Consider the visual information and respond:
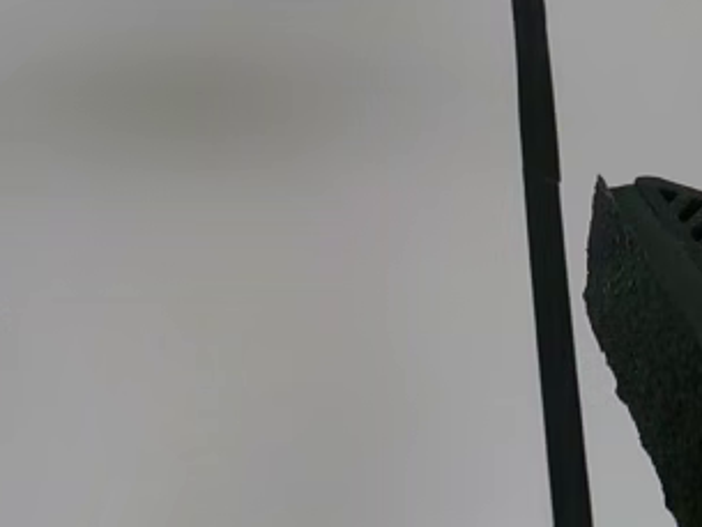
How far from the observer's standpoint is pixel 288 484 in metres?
0.421

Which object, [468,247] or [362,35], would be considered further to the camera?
[362,35]

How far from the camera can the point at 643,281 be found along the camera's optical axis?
9.7 centimetres

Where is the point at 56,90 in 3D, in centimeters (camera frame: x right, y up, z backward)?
(-15.9, 9.3, -48.0)

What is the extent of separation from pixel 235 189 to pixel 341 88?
3.18 inches

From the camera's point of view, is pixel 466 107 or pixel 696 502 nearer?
pixel 696 502

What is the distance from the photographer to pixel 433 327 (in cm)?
44.5

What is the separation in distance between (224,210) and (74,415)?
120mm

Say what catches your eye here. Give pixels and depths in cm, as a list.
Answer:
- black strip (548, 176): 47.1 cm

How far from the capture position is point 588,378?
1.439ft

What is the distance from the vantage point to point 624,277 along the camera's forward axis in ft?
0.335

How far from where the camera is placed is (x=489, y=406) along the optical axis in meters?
0.434

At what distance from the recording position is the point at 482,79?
1.600 ft

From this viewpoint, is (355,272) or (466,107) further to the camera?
(466,107)

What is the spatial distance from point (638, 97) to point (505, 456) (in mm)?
206

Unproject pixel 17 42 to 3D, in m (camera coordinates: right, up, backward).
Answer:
(-0.185, 0.122, -0.489)

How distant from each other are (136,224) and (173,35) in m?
0.112

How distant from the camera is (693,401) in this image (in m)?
0.086
